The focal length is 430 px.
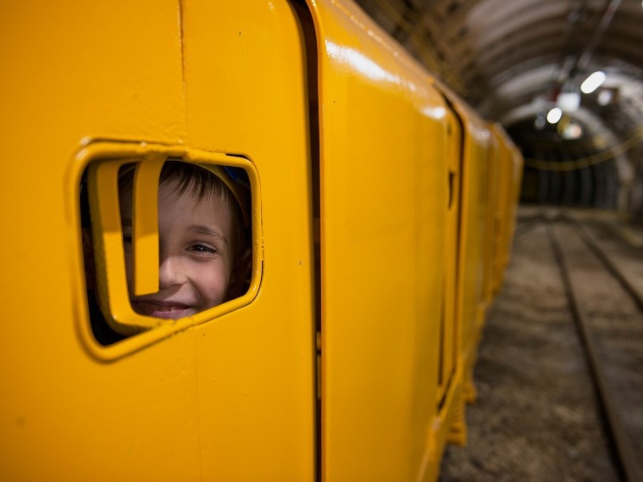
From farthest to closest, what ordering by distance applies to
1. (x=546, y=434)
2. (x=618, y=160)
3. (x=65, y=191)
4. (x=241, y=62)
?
1. (x=618, y=160)
2. (x=546, y=434)
3. (x=241, y=62)
4. (x=65, y=191)

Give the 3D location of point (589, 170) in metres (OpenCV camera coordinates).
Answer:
(15.57, -4.09, 25.22)

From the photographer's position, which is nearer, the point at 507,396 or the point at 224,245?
the point at 224,245

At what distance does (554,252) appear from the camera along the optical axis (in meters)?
12.1

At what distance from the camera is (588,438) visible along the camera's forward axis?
3590 millimetres

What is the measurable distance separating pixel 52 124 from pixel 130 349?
12.0 inches

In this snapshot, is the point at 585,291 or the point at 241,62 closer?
the point at 241,62

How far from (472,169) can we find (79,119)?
8.86ft

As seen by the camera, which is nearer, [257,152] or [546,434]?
[257,152]

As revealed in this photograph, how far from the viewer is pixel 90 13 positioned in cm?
55

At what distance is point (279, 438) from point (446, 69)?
7.68m

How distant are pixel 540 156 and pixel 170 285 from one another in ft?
103

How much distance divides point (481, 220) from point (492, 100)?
10678mm

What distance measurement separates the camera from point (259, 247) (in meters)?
0.85

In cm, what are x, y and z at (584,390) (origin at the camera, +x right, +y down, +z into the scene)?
(265, 151, 438)

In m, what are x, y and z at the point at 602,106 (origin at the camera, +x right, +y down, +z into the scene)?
(9.58, -4.59, 14.77)

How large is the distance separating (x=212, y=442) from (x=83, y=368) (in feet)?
1.01

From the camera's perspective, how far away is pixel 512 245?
1336cm

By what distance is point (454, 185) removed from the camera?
2.51 meters

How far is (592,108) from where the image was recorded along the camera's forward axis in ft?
52.1

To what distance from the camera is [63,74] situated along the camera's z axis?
535mm

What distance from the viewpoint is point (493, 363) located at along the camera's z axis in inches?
197

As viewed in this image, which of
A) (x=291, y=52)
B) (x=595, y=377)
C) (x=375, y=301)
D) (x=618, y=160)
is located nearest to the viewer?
(x=291, y=52)
